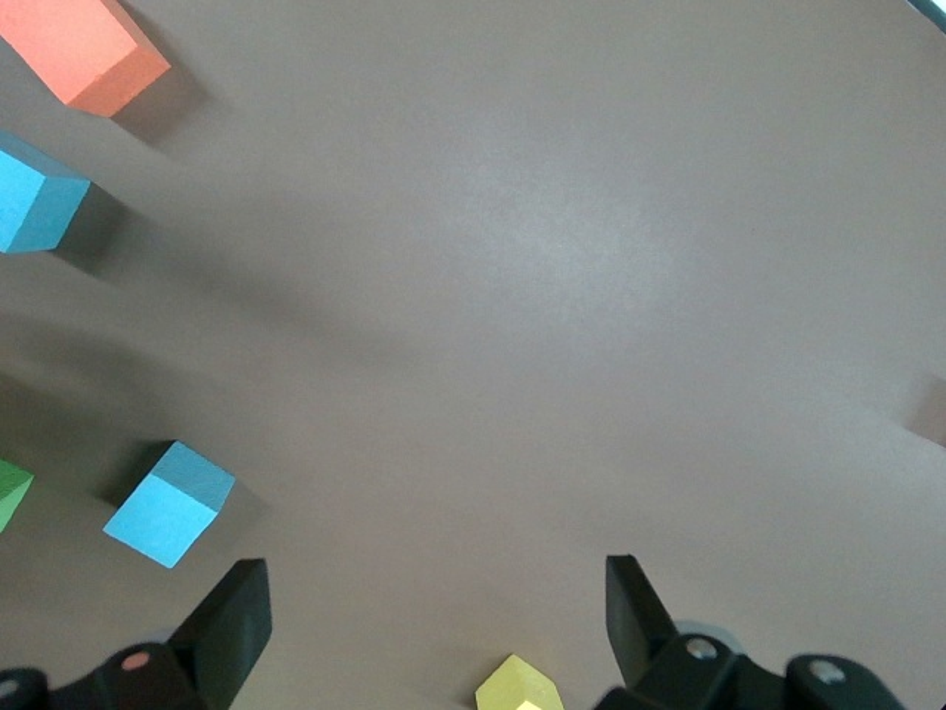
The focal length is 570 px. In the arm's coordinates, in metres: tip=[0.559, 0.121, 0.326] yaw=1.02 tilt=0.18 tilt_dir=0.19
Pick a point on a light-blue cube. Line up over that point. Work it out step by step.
Light-blue cube: pixel (40, 193)
Going straight down, the gripper lands at: (409, 332)
Error right in the image ≈ -0.234 m
Error up in the image ≈ 0.114 m
Image right, in the arm's axes = (cos(yaw), sin(yaw)) = (cos(1.02), sin(1.02)) = (0.523, 0.852)
Image up, in the arm's axes = (-sin(yaw), cos(yaw)) = (-0.852, 0.523)
Move = error right × image right + error up × image up = -0.234 × (0.523, 0.852) + 0.114 × (-0.852, 0.523) = (-0.220, -0.140) m
Target = tip + move = (0.559, 0.121) + (-0.220, -0.140) = (0.339, -0.019) m
Length of the move = √((-0.220)² + (-0.140)²) = 0.261 m
Lined up before moving (within 0.02 m)? 0.261 ≥ 0.02, so no
